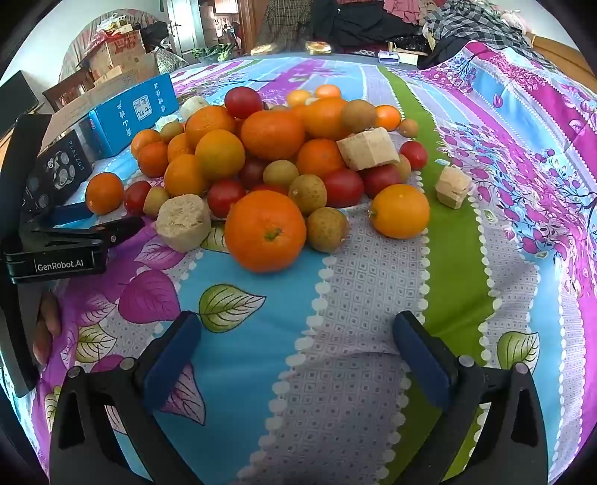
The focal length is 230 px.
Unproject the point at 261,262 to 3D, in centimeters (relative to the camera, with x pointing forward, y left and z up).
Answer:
(10.6, 1.7, -0.6)

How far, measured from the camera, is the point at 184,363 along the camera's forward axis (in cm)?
7.8

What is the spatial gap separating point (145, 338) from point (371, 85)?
504 mm

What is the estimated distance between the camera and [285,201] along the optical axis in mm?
109

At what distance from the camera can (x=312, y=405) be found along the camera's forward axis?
7.5 cm

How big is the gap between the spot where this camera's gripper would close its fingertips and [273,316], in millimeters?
30

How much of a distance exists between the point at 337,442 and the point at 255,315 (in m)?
0.068

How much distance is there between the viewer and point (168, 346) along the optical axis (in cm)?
6.9

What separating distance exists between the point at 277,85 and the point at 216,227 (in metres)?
0.365

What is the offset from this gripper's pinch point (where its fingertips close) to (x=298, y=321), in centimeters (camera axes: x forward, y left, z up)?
(-2.8, 0.1, 0.3)

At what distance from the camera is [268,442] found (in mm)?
65

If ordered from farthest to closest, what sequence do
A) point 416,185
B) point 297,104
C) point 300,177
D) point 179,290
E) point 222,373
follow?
point 297,104 → point 416,185 → point 300,177 → point 179,290 → point 222,373

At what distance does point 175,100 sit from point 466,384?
499 millimetres

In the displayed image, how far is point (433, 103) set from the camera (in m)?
0.304

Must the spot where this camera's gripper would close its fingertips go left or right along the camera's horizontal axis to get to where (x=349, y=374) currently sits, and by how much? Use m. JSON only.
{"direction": "right", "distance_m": 0.020}

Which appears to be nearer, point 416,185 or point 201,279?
point 201,279

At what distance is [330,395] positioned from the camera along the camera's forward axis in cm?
7.7

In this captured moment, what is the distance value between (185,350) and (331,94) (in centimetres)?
34.4

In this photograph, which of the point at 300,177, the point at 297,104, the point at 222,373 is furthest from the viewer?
the point at 297,104

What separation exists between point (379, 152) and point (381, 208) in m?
0.040

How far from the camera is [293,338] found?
9.5 cm

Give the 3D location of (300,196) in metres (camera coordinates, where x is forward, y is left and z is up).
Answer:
(0.132, -0.001, 0.031)

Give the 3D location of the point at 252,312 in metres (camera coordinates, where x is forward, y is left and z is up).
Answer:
(0.105, 0.022, -0.030)

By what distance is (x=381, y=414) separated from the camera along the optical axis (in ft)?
0.228

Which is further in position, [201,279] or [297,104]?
[297,104]

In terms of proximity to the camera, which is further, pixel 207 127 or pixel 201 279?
pixel 207 127

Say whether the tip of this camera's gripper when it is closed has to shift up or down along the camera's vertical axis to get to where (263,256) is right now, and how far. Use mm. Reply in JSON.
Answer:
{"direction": "up", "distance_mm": 33}
